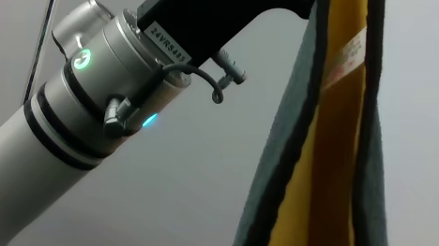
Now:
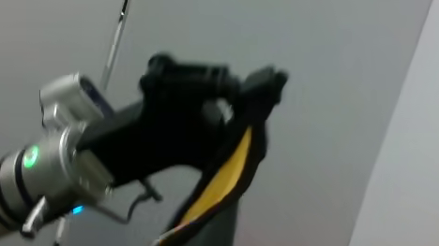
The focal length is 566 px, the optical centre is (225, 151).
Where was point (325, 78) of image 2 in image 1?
[253, 111]
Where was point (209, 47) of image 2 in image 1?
hidden
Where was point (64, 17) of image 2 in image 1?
out of view
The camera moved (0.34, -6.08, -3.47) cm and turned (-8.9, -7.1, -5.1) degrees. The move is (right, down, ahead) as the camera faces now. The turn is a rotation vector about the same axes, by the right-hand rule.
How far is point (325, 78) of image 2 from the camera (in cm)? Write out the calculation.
In image 1: (253, 111)
Lens distortion: small
Corrected for the turn = (253, 111) rotated by (8.9, 7.1, 5.1) degrees = (333, 26)
Parallax in y = 26 - 78 = -52 px
Pixels from centre = 26 - 151 = -125 px
Depth = (focal length * move down - pixels from centre * move ahead) / parallax = (566 * (-6.08) - (-125) * (-3.47)) / (-52) = (-3441.28 - 433.75) / (-52) = -3875.03 / (-52) = 74.5 cm
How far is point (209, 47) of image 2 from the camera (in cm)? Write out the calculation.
In image 1: hidden, so can't triangulate
Depth by eye ≈ 68.0 cm
